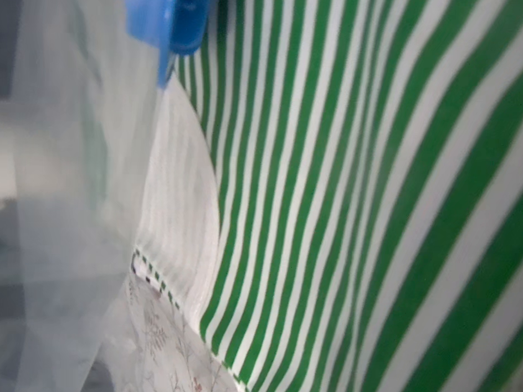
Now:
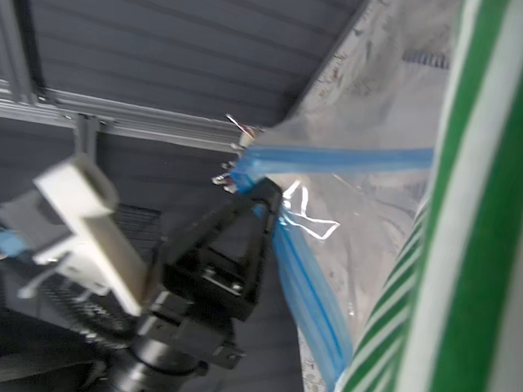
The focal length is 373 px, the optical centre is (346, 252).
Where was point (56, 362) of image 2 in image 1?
moved
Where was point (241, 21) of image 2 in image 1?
out of view
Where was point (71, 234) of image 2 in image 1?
out of view
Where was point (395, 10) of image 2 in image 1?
out of view
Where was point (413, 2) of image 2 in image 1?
out of view
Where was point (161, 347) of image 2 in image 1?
out of view
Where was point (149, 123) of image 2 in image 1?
out of view
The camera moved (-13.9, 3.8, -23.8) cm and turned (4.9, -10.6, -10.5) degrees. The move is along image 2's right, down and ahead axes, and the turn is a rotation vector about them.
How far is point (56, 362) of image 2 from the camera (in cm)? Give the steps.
Same point in image 1: it moved, so can't triangulate
Estimated depth ≈ 22.4 cm
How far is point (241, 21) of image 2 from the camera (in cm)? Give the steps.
Same point in image 1: out of view, so can't triangulate
Estimated depth ≈ 59.3 cm
